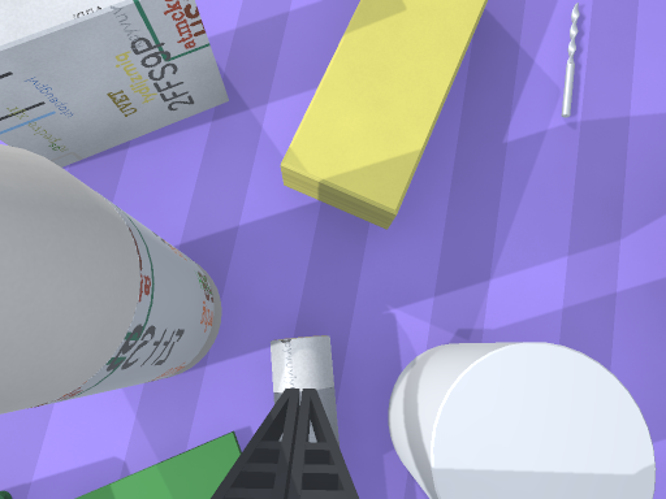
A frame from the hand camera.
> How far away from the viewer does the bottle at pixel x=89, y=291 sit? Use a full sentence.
The bottle at pixel x=89, y=291 is at a depth of 7.9cm.
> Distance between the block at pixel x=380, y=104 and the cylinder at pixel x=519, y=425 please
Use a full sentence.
Measured in 3D, the distance from the block at pixel x=380, y=104 to the cylinder at pixel x=519, y=425 is 11.5cm.
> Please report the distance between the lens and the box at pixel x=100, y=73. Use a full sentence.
The box at pixel x=100, y=73 sits 15.3cm from the camera.
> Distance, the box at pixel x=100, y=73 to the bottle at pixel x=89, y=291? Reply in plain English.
Straight-line distance, the box at pixel x=100, y=73 to the bottle at pixel x=89, y=291: 10.2cm.
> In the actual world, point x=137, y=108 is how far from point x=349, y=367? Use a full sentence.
distance from point x=137, y=108 to point x=349, y=367 is roughly 12.1cm
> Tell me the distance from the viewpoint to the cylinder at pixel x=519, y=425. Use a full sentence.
The cylinder at pixel x=519, y=425 is at a depth of 11.6cm.
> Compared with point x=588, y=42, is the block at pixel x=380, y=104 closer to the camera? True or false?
True.
